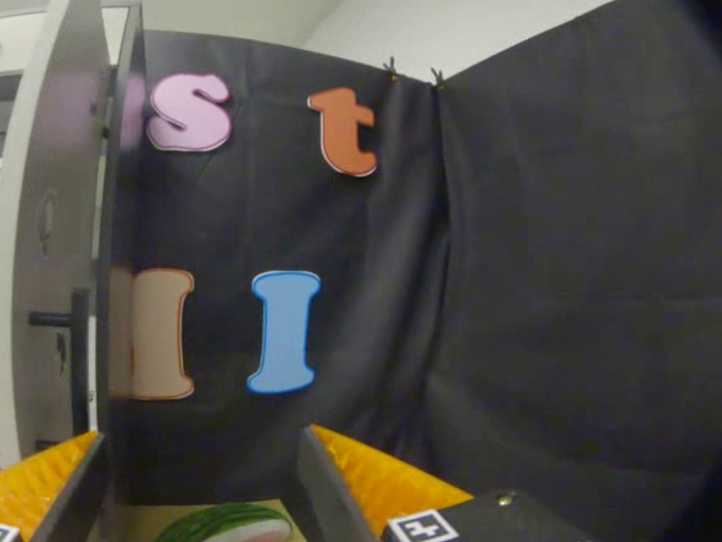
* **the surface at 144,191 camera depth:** 70.7cm
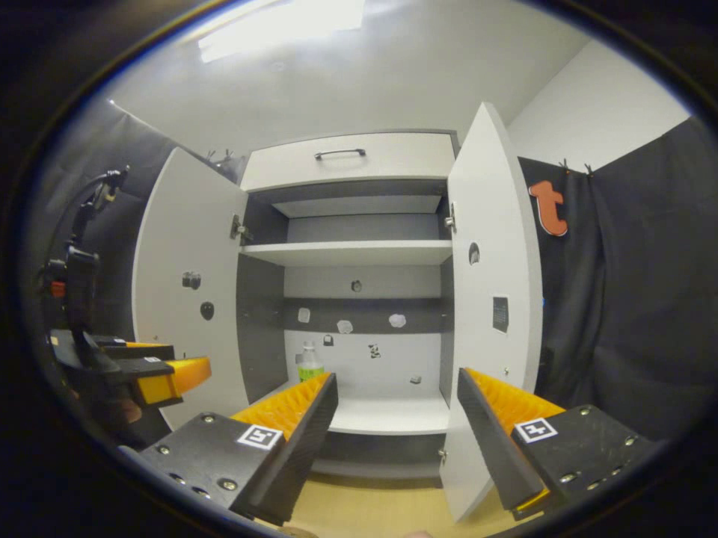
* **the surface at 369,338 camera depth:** 70.6cm
